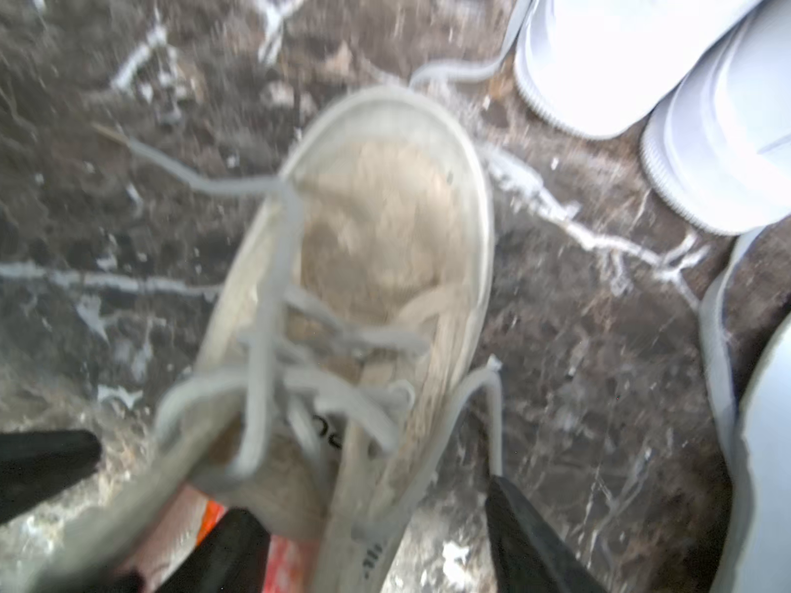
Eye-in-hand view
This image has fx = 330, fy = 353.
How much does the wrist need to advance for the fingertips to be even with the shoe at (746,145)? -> Still 3.3 inches.
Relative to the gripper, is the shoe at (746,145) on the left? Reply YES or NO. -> NO.
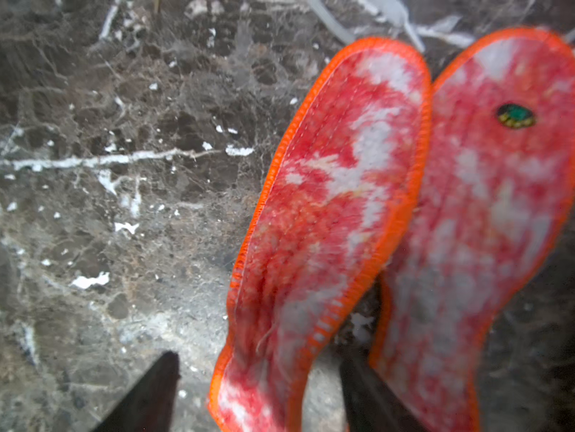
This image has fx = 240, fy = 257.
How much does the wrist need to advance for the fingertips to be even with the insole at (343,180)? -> Still 1.9 inches.
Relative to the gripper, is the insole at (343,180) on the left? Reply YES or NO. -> NO.
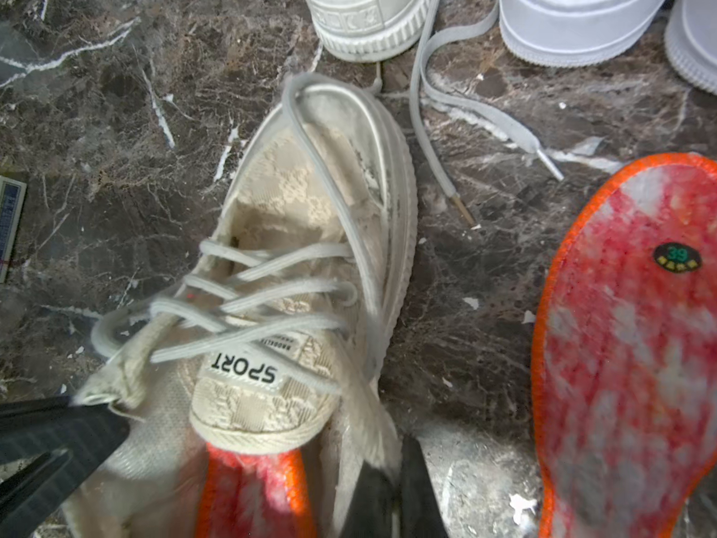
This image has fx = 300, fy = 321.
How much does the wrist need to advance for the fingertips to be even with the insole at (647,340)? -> Still 1.3 inches.
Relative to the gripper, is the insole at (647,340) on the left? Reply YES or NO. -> NO.
